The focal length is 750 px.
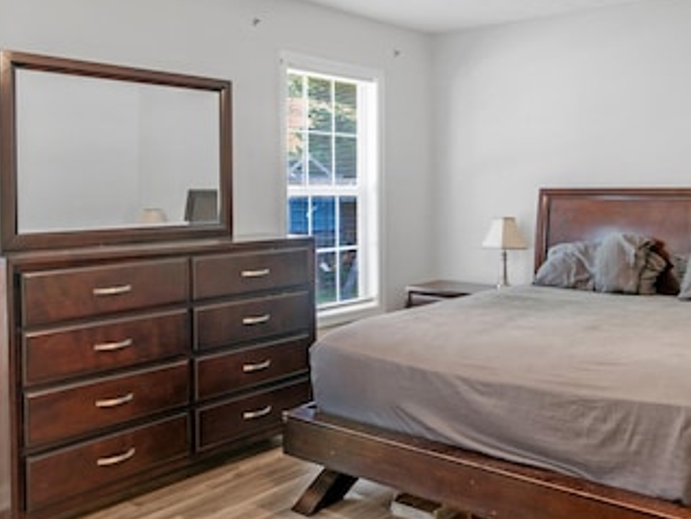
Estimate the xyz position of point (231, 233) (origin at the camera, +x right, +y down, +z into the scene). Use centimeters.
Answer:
(-61, -15, 413)

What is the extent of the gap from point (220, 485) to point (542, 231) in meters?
2.55

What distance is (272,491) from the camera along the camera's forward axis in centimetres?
340

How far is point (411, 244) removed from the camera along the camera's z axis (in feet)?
17.8

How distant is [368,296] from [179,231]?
168cm

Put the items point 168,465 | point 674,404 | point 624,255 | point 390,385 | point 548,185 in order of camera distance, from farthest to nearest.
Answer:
1. point 548,185
2. point 624,255
3. point 168,465
4. point 390,385
5. point 674,404

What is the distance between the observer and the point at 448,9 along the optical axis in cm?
462

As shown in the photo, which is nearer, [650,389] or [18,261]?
[650,389]

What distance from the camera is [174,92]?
12.5 feet

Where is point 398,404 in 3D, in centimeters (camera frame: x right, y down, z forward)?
(20, 53, 280)

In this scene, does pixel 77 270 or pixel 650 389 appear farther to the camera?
pixel 77 270

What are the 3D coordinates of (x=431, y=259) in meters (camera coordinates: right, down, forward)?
(0.65, -0.01, 5.61)

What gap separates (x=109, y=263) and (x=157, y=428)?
2.46 feet

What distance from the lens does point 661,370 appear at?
2.34 metres

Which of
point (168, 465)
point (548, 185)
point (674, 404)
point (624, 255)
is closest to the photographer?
point (674, 404)

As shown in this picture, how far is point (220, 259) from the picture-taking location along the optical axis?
3.55m

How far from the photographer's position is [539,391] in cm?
240

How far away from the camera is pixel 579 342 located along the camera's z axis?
2777mm

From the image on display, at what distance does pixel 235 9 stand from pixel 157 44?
561 millimetres

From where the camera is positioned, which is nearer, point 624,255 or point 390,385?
point 390,385

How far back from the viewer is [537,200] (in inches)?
195

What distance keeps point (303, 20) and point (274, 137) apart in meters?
0.76

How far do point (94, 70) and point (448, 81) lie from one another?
2.74 m
